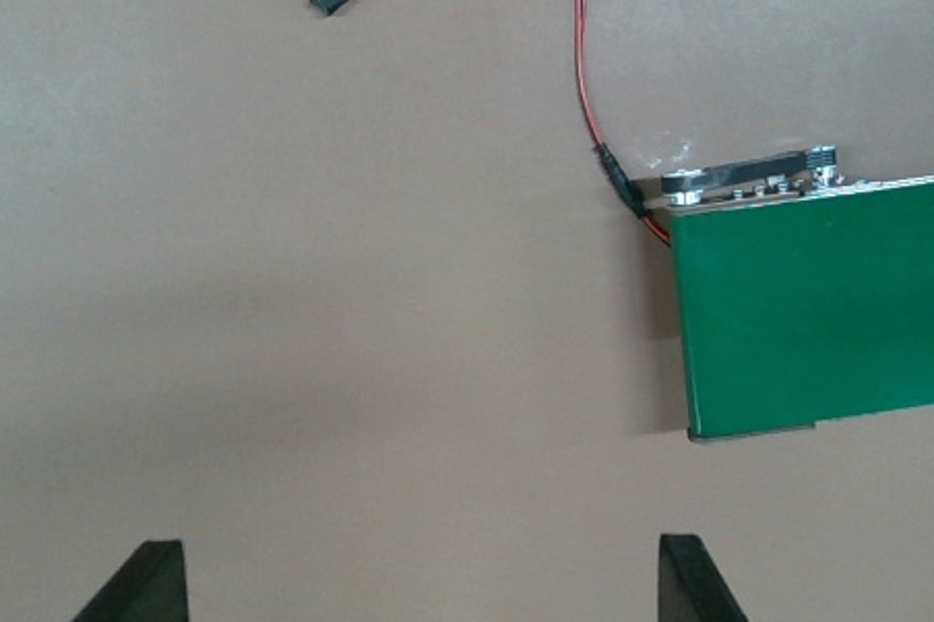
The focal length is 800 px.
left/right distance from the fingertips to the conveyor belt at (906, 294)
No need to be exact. 0.28 metres right
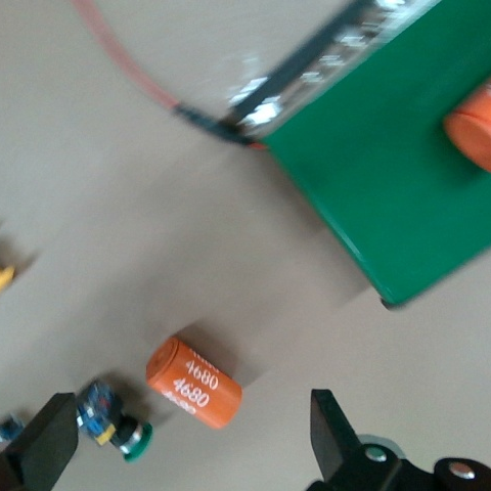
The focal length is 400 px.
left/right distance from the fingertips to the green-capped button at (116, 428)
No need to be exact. 0.09 metres left
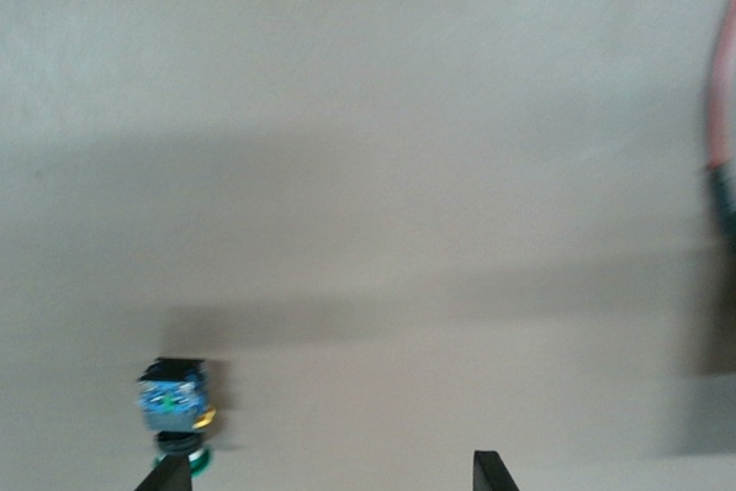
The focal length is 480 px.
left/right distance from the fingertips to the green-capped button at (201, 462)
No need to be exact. 0.10 metres left
